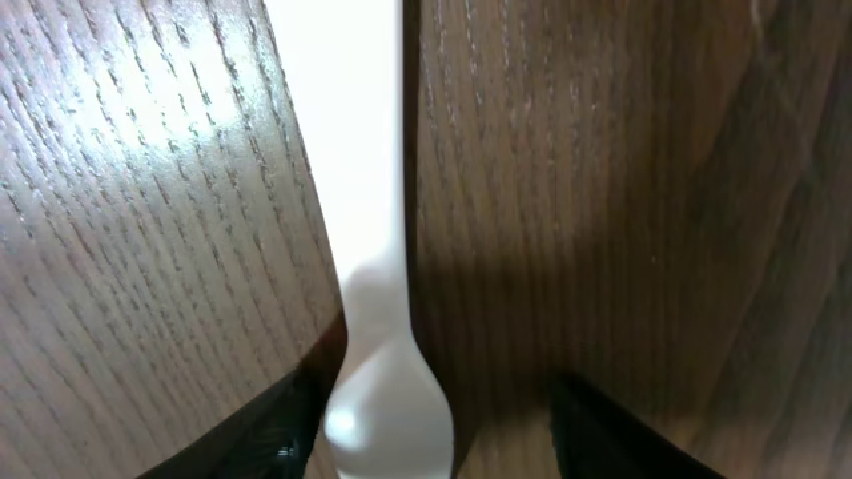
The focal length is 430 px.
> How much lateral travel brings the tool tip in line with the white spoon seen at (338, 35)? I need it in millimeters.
My estimate is 13 millimeters to the left.
